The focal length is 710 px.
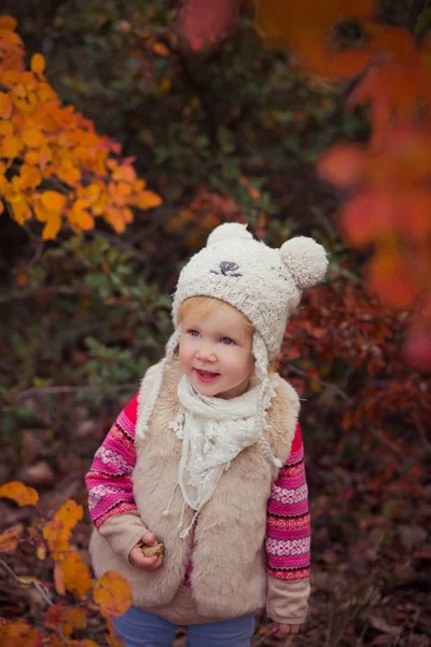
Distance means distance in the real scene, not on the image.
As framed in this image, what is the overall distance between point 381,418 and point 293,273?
1785mm

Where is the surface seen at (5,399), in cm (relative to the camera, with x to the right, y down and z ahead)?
(-102, 37, 345)

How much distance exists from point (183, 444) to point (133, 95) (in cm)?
290

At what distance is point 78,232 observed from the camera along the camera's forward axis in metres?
2.96

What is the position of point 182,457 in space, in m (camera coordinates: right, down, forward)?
(-0.09, 0.37, 1.95)

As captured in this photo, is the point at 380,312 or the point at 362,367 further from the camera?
the point at 362,367

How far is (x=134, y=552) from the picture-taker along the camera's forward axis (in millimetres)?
1890

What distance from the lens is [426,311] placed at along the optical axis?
2.04 m

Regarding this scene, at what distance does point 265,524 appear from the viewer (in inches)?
79.2

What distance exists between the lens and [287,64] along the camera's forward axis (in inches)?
174

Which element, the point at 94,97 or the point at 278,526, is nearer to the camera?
the point at 278,526

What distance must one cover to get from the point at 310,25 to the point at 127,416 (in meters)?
1.19

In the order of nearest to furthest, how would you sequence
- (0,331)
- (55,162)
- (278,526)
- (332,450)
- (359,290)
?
(278,526), (55,162), (359,290), (332,450), (0,331)

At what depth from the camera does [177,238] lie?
4.64m

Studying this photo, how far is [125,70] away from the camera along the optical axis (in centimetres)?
425

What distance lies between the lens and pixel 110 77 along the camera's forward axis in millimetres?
4379

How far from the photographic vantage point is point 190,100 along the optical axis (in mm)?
4273

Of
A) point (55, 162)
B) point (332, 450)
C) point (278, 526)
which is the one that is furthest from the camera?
point (332, 450)

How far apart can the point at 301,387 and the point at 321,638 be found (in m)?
0.97

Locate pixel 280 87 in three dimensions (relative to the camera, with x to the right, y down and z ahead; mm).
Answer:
(401, -1449, 4367)

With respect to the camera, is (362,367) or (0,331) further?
(0,331)

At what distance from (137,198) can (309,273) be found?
1192 mm

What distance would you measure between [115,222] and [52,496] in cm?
148
